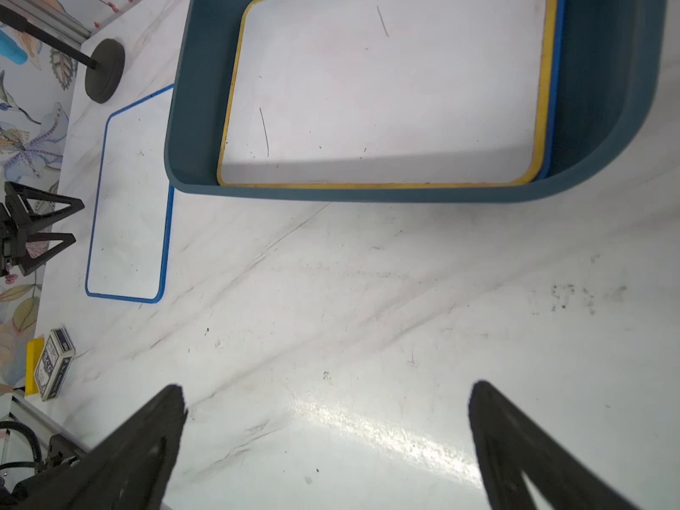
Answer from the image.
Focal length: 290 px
1. Please tell me the depth of point x=555, y=152 as seen from the camera.
7.9in
2. Does the gap between the lens and point x=370, y=292 exceed 20in? Answer yes or no.
no
3. Which is more close to camera, point x=453, y=253 or point x=129, y=488?
point x=129, y=488
4. From the camera, how far is point x=197, y=319?
13.4in
5. Check whether the distance from the camera to point x=330, y=41 is below 9.1in. Answer yes or no.
no
6. distance from camera to point x=616, y=477?
7.0in
7. Point x=197, y=319 from point x=129, y=488, distance?
11.3in
